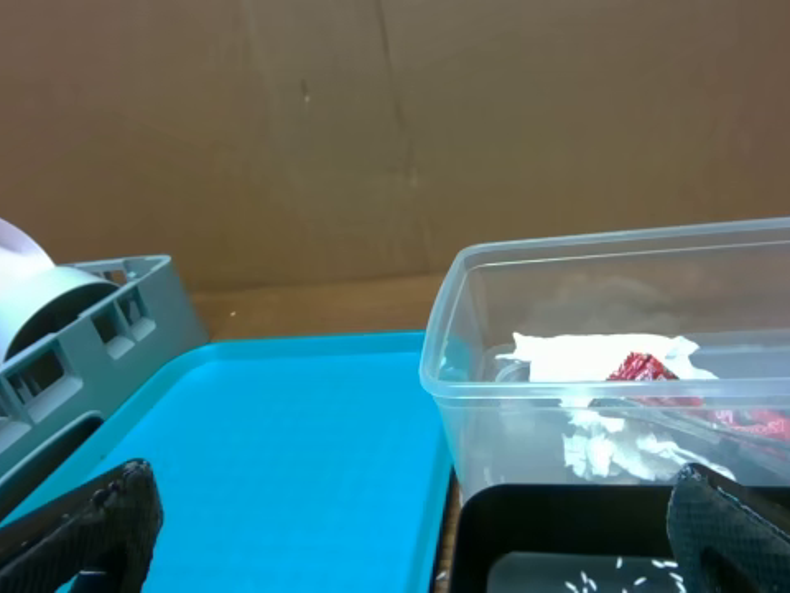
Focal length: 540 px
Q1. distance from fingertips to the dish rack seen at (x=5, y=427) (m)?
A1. 0.41 m away.

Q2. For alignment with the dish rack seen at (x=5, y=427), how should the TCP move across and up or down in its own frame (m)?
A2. Move the gripper 0.29 m to the left and 0.17 m down.

